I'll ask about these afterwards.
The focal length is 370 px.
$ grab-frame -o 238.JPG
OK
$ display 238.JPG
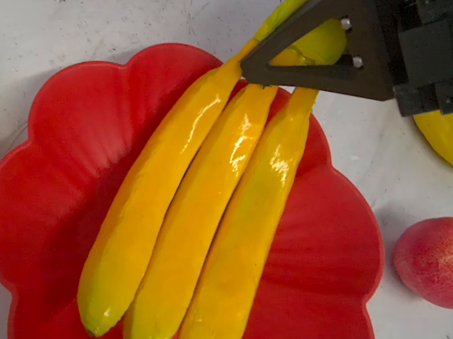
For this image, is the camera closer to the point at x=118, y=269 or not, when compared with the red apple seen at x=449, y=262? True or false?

True

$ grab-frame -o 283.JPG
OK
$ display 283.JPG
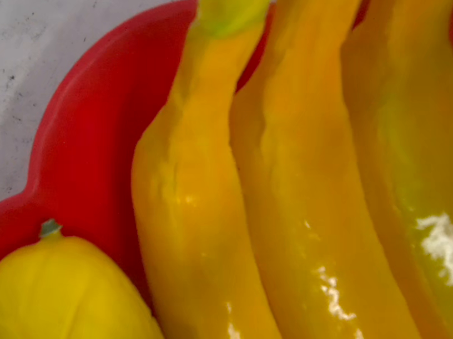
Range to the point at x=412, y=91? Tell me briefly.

Estimated at 11.1 cm.

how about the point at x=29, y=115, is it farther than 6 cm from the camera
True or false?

True

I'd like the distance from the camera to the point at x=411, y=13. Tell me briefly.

The point at x=411, y=13 sits about 10.4 cm away.

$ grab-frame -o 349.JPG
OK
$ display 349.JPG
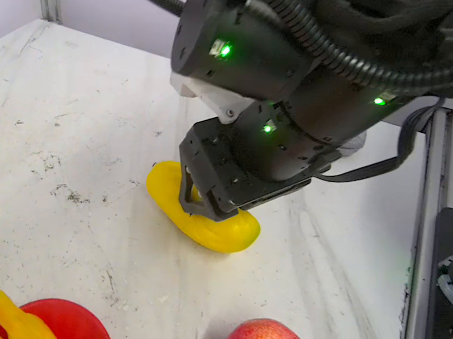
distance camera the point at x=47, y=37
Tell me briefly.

65.8 cm from the camera.

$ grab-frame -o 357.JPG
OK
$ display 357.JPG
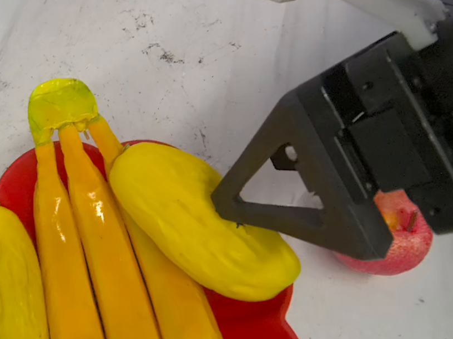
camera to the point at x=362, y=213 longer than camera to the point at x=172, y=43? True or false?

False

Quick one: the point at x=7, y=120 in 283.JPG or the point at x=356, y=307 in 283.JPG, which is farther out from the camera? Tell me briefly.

The point at x=7, y=120 in 283.JPG is the farther one.

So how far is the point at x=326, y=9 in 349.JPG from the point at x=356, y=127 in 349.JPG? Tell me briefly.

About 6.5 cm apart.

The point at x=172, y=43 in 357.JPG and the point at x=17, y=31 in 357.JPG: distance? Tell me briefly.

It's about 19.1 cm.

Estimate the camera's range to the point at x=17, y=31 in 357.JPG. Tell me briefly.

Roughly 40.7 cm.

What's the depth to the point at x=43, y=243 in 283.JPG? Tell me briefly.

Around 8.9 cm.

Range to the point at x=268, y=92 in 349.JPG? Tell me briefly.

Looks like 21.6 cm.

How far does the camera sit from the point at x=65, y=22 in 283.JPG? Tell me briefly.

14.9 cm or so.

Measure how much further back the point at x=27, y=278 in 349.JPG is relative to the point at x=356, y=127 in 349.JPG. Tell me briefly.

Close to 8.8 cm.

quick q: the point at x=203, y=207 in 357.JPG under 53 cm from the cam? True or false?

True

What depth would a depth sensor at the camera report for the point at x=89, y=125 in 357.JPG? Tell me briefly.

Close to 23.5 cm.

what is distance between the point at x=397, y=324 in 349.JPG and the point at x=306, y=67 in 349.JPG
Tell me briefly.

I'd say 26.8 cm.

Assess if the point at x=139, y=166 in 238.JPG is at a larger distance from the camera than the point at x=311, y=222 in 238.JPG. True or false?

False

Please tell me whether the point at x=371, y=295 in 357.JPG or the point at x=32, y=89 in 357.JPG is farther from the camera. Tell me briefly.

The point at x=32, y=89 in 357.JPG sits farther back.

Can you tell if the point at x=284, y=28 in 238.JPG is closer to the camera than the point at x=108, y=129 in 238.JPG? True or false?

True

